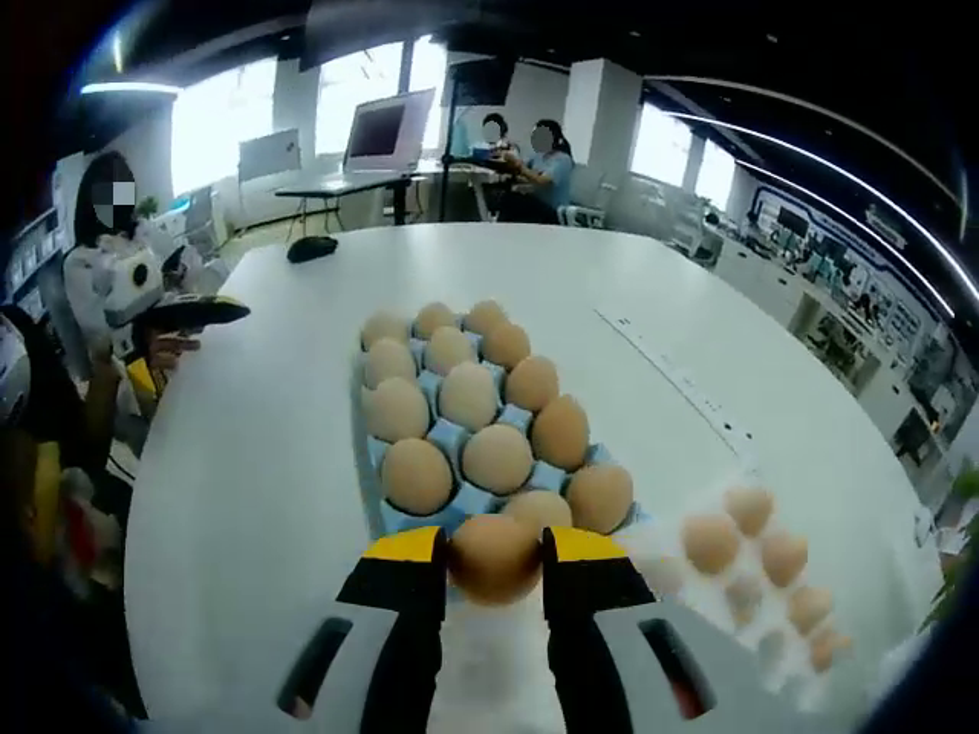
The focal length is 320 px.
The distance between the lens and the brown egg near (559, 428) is 20 centimeters.
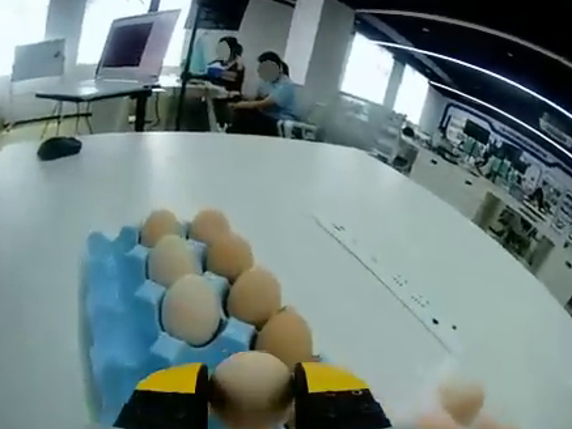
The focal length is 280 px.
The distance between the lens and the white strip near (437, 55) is 350 centimeters.
